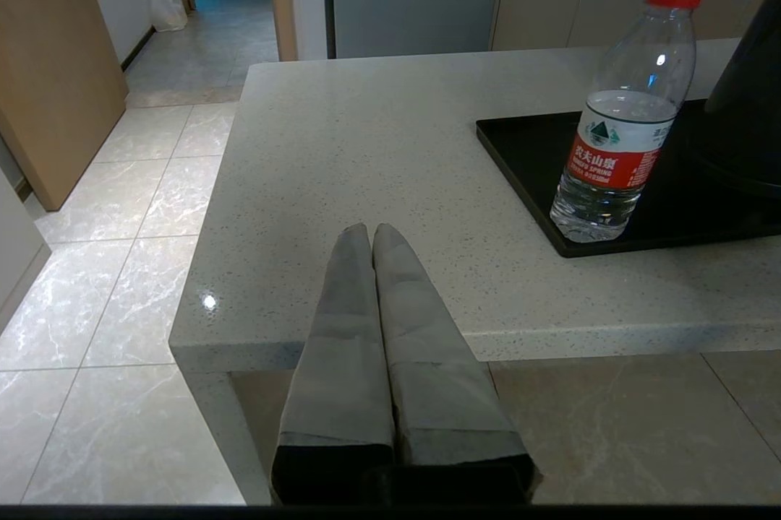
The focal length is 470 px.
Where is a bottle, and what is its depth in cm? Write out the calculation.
Location: (646, 69)
Opposite edges: (586, 102), (667, 131)
Span in the image = sqrt((667 - 586)**2 + (131 - 102)**2) = 86 px
Actual span ~ 6.6 cm
Depth = focal length * actual span / span in the image = 470 * 6.6 / 86 = 36.1 cm
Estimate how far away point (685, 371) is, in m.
1.232
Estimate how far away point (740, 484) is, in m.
1.041
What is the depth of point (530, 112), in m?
0.662
